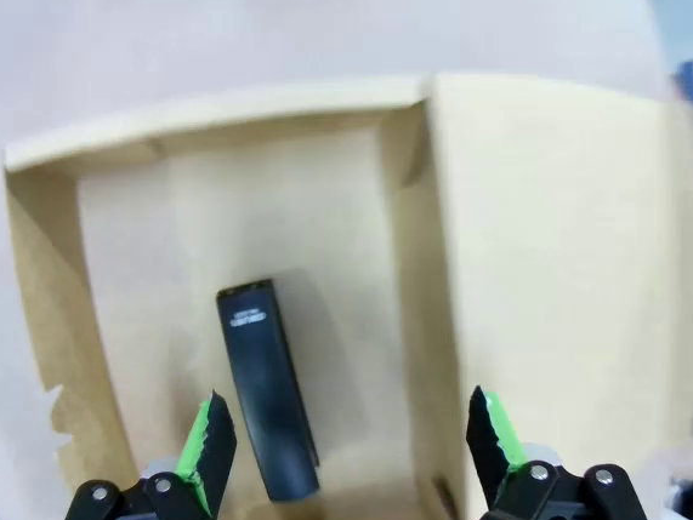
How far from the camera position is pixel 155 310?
0.782 feet

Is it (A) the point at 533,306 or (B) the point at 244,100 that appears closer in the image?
(B) the point at 244,100

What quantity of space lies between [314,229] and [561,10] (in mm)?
256

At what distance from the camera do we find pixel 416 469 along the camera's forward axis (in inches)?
10.31

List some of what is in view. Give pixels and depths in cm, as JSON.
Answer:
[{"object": "box", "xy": [46, 290], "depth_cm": 17.3}, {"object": "stapler", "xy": [268, 388], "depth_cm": 20.8}]

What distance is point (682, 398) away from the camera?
0.767 ft

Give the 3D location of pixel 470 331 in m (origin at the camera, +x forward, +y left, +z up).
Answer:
(0.177, -0.051, -0.030)

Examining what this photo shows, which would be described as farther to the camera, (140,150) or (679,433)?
(679,433)

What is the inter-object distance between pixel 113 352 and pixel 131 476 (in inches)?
3.09

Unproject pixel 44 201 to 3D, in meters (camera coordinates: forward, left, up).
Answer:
(0.182, 0.149, 0.030)

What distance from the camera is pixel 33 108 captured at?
0.221 metres

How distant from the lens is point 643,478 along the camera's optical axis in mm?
301

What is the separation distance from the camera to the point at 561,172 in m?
0.187

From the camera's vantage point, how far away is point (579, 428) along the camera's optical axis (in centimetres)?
19.8

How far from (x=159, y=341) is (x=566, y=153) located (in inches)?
9.43

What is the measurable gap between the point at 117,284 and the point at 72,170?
72mm

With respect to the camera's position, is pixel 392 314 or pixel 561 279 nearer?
pixel 561 279

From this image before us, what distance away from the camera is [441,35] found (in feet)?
0.852
